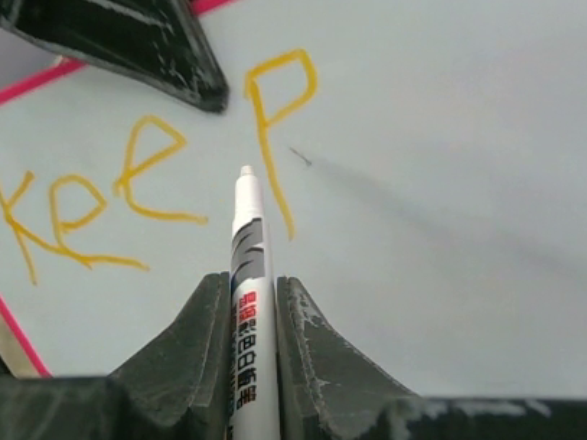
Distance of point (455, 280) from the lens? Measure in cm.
26.3 cm
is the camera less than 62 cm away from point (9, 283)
yes
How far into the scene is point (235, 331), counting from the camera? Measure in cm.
10.3 cm
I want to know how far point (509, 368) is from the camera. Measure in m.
0.277 m
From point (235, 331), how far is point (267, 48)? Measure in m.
0.158 m
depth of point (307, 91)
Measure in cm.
24.2 cm
